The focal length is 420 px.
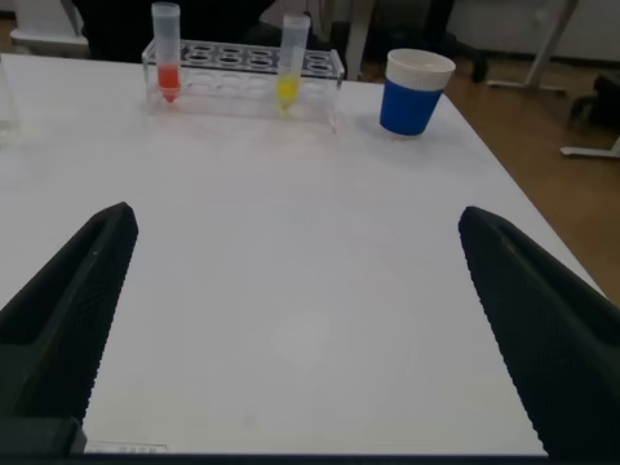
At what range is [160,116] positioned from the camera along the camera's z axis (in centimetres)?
51.1

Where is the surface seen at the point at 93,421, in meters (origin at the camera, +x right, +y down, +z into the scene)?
(-0.122, 0.107, 0.222)

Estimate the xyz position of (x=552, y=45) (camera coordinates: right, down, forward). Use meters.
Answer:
(1.508, -1.171, 2.791)

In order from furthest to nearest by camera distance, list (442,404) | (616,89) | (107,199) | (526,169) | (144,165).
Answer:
(616,89)
(526,169)
(144,165)
(107,199)
(442,404)

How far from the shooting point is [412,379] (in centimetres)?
27.8

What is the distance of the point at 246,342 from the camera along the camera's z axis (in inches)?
10.99

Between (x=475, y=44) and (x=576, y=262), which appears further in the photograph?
(x=475, y=44)

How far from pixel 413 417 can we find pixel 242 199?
0.240 metres

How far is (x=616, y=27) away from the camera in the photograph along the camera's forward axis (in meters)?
3.514

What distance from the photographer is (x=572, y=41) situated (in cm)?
355.4

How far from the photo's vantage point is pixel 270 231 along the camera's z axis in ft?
1.220

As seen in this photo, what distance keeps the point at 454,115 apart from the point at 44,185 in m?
0.533

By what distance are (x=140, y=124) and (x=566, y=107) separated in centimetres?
303.3

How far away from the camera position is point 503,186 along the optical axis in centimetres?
48.6

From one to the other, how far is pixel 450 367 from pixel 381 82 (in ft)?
9.021

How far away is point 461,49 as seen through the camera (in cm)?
297.7

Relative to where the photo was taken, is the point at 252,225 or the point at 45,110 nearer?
the point at 252,225

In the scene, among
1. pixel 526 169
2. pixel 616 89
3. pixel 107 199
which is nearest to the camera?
pixel 107 199

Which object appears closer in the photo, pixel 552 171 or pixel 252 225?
pixel 252 225

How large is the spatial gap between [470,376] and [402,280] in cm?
8.8

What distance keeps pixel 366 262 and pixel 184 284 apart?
0.494 ft

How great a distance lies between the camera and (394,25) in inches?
126.13

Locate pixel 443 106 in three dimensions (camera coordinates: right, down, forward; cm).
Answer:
(19.4, -18.5, 64.1)
